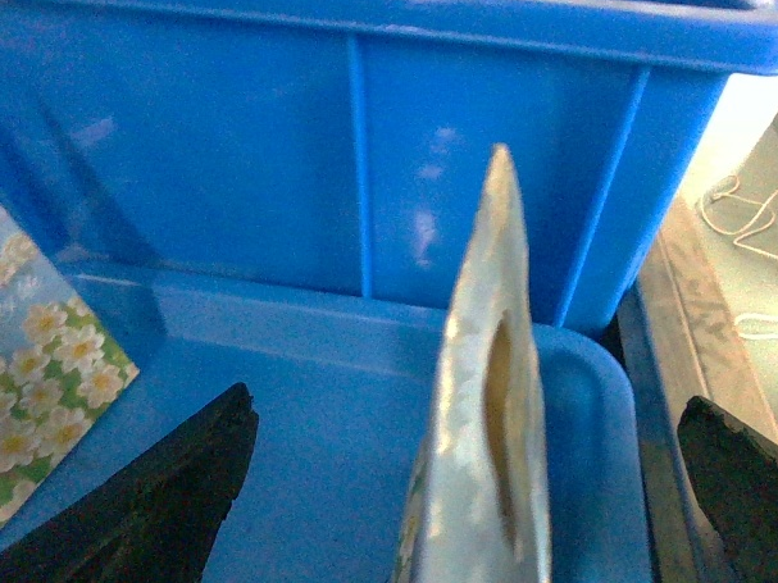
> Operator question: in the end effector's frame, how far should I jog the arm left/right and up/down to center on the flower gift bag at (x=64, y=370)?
Left by 17.2 cm; down by 7.7 cm.
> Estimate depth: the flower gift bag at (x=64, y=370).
22.9 cm.
